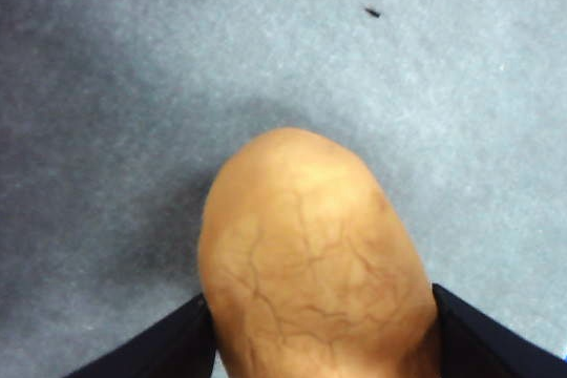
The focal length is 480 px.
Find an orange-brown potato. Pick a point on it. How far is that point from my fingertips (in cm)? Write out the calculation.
Where the fingertips would meet: at (324, 301), depth ≈ 13.3 cm
Orange-brown potato: at (317, 289), depth ≈ 10.1 cm
Forward = object depth − fingertip depth = 10.1 − 13.3 = -3.2 cm
Right of the fingertips ≈ -0.1 cm
Down from the fingertips ≈ -0.9 cm
Straight-line distance = √(forward² + right² + down²) = √((-3.2)² + (-0.1)² + (-0.9)²) = 3.3 cm
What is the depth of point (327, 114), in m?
0.16
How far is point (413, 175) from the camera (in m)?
0.16
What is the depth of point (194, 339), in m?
0.11
